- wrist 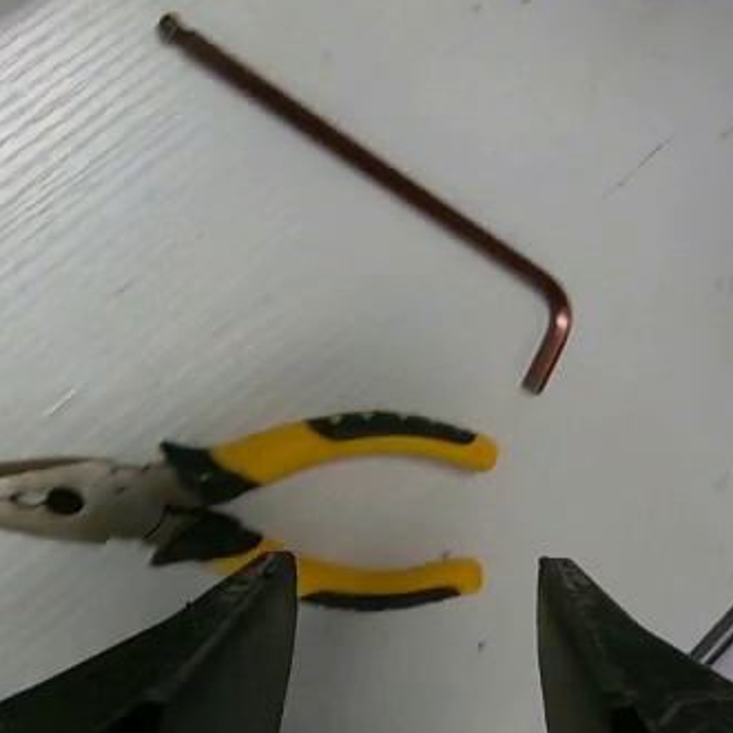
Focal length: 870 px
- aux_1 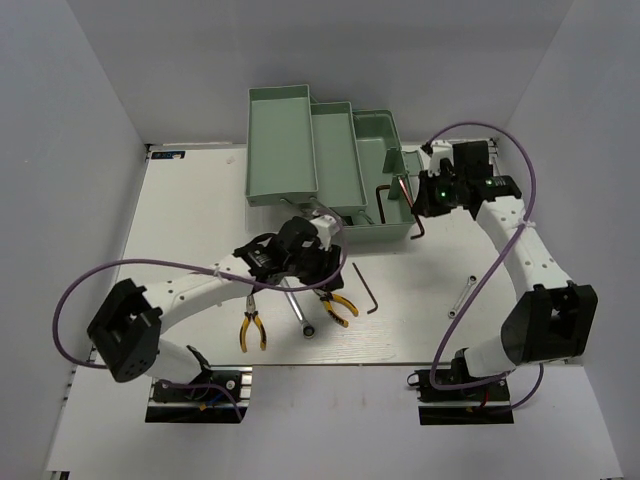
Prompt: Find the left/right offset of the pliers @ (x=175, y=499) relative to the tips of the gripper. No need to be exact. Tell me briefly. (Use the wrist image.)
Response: The left/right gap between the gripper fingers and the pliers @ (x=175, y=499) measures 0.07 metres left.

